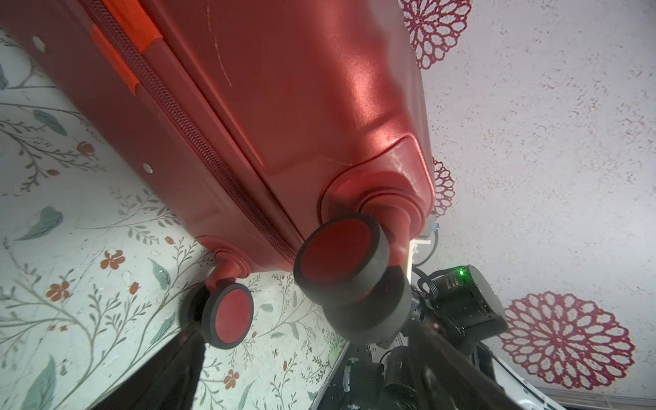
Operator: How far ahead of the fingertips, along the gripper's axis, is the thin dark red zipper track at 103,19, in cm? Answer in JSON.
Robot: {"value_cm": 9.2}
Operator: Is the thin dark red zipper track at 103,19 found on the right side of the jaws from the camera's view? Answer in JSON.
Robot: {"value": false}
